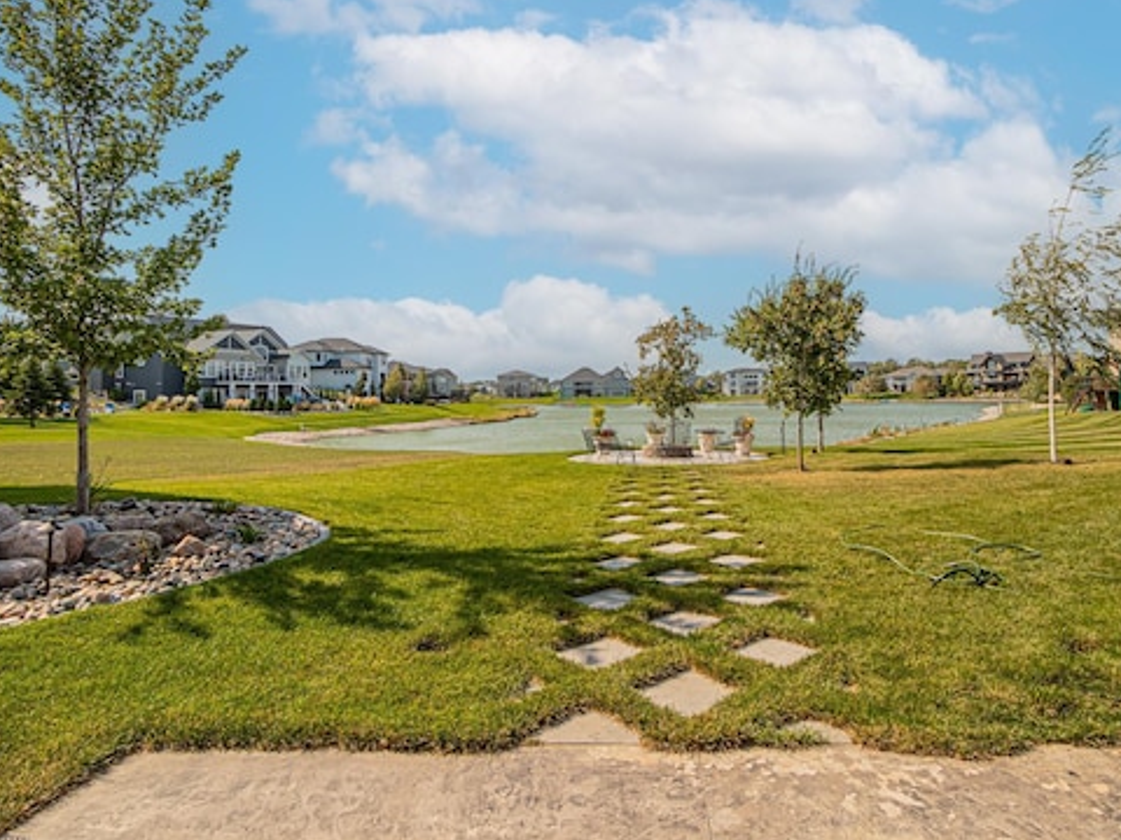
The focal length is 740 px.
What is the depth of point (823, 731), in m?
3.176
